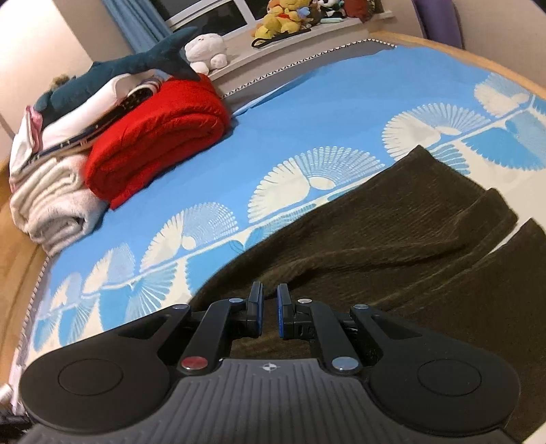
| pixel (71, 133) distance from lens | 713 millimetres. |
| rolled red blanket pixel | (153, 136) |
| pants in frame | True. |
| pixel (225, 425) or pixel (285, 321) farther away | Pixel (285, 321). |
